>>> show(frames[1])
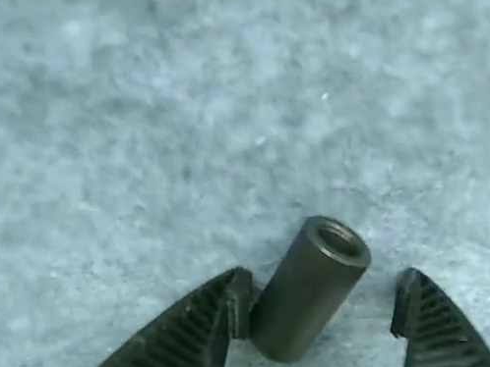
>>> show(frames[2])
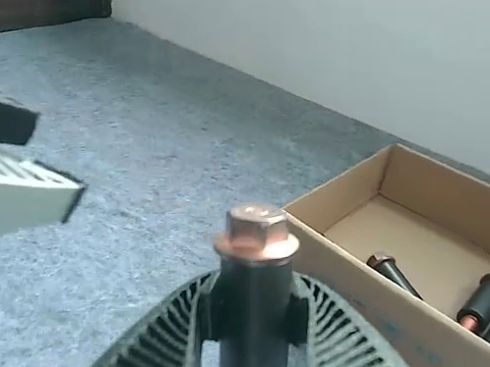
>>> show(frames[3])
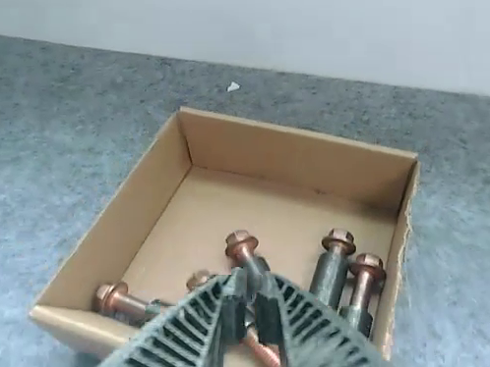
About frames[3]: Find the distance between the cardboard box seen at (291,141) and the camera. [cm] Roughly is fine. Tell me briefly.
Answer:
The camera is 27 centimetres from the cardboard box seen at (291,141).
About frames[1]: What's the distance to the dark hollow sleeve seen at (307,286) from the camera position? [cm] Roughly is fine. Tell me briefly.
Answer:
10 centimetres, roughly.
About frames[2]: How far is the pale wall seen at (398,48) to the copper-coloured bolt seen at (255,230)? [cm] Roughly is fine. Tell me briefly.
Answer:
41 centimetres
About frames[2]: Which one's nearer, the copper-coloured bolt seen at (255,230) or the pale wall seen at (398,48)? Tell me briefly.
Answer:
The copper-coloured bolt is nearer.
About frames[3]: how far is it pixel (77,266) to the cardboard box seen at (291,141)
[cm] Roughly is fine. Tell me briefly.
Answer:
Best guess: 14 centimetres.
